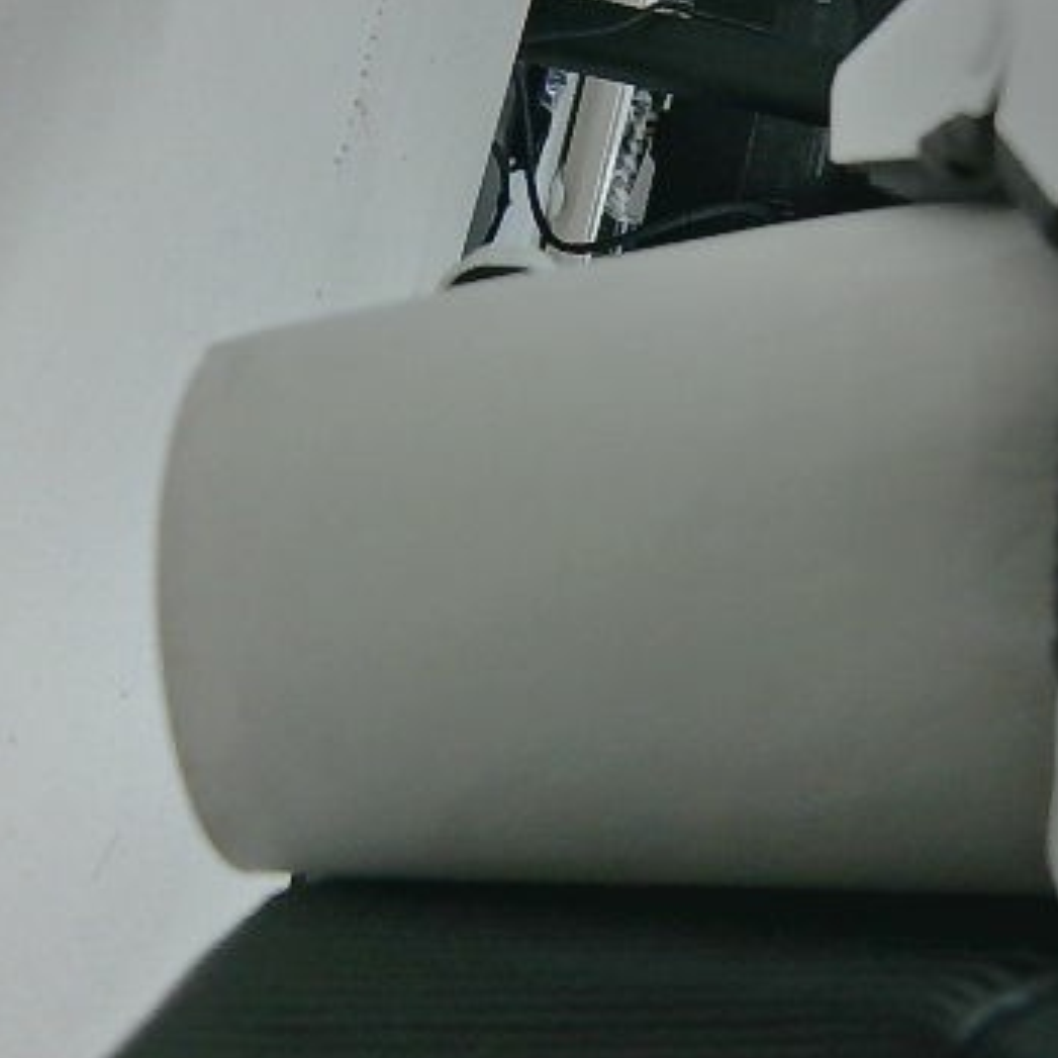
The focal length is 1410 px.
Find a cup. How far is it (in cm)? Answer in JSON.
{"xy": [638, 644], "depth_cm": 10.8}
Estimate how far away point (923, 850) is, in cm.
10.9
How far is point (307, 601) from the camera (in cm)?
11.5
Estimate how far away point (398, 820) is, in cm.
11.5
